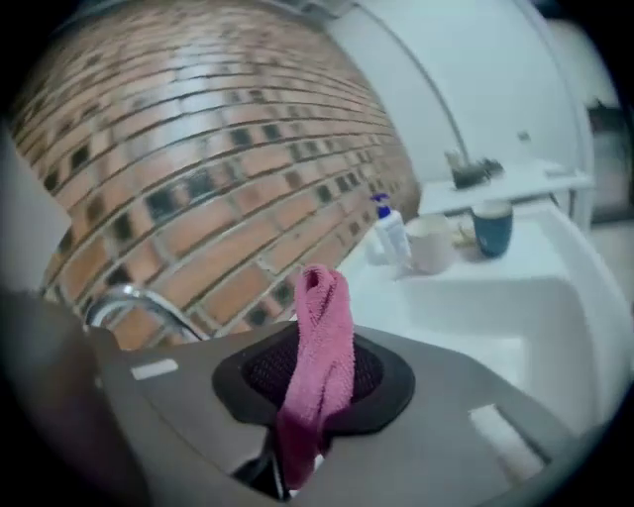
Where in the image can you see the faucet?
[134,302]

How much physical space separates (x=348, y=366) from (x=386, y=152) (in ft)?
2.818

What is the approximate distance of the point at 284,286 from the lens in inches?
10.91

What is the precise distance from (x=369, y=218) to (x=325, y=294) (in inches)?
17.12

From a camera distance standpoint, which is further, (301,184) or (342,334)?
(301,184)

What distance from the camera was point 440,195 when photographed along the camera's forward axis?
25.15 inches

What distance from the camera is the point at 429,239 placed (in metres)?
0.218

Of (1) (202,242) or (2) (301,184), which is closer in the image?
(1) (202,242)

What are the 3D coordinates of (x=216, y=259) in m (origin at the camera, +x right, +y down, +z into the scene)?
(-0.159, 0.017, 0.209)

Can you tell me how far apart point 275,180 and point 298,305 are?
0.871 ft

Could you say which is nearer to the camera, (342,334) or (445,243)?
(342,334)

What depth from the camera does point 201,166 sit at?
0.640ft

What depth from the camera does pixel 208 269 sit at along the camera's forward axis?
200 mm

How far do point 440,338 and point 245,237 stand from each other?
15.91 inches

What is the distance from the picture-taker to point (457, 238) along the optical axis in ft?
0.761

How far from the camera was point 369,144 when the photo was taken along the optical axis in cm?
53.0

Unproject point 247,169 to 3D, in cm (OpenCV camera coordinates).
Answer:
(-13.0, -14.8, 24.4)

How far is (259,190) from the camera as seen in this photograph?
0.258 m

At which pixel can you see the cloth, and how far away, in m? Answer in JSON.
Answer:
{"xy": [319, 357], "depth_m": 0.071}
